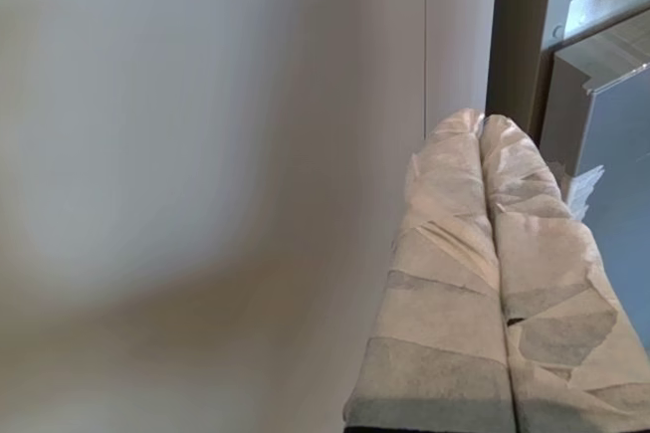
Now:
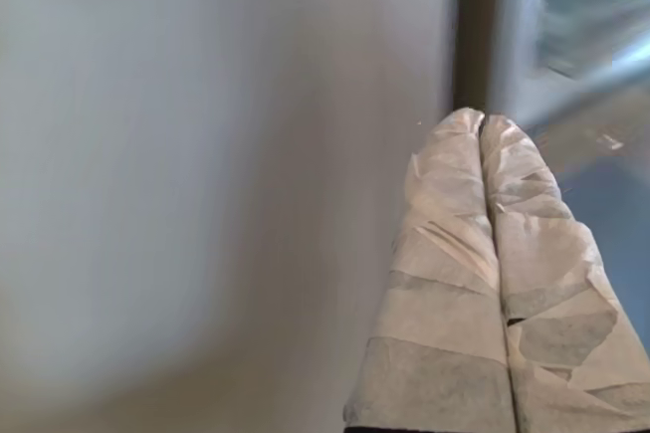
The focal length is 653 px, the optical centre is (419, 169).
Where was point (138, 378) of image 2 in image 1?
[162, 283]
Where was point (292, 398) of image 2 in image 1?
[323, 318]
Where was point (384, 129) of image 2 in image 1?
[428, 22]
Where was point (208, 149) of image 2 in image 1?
[233, 27]
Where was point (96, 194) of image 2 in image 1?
[109, 69]
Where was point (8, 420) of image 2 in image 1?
[25, 318]
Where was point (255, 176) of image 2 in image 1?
[285, 64]
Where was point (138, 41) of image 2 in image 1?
out of view
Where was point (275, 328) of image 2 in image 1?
[306, 241]
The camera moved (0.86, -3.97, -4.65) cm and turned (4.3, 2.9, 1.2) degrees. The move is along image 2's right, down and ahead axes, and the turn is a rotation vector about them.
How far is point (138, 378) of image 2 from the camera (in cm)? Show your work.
Match in image 1: (162, 283)
Lens distortion: small
Without the rotation = (162, 283) rotated by (-4.3, -2.9, -1.2) degrees = (121, 343)
Shift in y = 343 - 378 = -35 px
Pixels from centre = 343 - 169 = 174 px
Depth = (focal length * move down - pixels from centre * move ahead) / shift = (653 * (-3.97) - 174 * (-4.65)) / (-35) = (-2592.41 - (-809.1)) / (-35) = -1783.31 / (-35) = 51.0 cm
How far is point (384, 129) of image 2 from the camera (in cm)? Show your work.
Match in image 1: (428, 22)
Lens distortion: small
Without the rotation = (428, 22) rotated by (-4.3, -2.9, -1.2) degrees = (392, 73)
Shift in y = 73 - 129 = -56 px
Pixels from centre = 73 - 169 = -96 px
Depth = (focal length * move down - pixels from centre * move ahead) / shift = (653 * (-3.97) - (-96) * (-4.65)) / (-56) = (-2592.41 - 446.4) / (-56) = -3038.81 / (-56) = 54.3 cm
